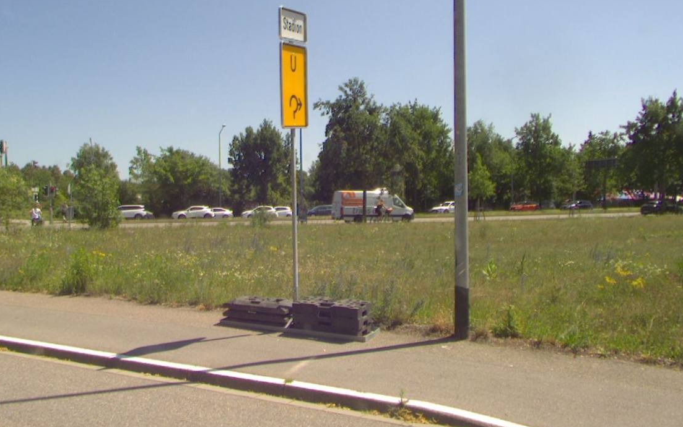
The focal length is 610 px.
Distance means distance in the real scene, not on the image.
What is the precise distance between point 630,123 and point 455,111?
5889 cm

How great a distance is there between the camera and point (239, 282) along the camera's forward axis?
9368 millimetres

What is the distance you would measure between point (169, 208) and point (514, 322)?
68.2m

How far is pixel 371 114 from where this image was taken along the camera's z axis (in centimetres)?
4749

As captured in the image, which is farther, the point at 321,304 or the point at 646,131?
the point at 646,131

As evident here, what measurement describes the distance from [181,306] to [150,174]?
205ft

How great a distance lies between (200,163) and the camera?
65.9m

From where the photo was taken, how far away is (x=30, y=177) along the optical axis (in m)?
26.9

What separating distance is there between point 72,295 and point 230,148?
61106 mm

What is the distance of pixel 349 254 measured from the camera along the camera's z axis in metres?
18.7

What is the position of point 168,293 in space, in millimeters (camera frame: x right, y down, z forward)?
(-2579, 1148, 8769)

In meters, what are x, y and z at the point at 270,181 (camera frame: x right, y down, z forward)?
(-8.36, -3.67, 70.72)

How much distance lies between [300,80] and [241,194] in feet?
212

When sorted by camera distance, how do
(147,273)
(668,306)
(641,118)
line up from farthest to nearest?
(641,118) → (147,273) → (668,306)

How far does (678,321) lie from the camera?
716 centimetres

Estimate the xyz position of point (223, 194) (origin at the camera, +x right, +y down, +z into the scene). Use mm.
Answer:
(-14466, -2226, 72648)

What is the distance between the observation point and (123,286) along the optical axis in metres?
9.26

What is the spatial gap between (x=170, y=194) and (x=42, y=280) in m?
64.4

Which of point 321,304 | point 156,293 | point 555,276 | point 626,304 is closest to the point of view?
point 321,304

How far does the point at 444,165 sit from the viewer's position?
7533 centimetres

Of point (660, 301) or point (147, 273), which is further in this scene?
point (147, 273)

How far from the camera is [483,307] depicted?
26.3 ft

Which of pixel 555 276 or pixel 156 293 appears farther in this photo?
pixel 555 276
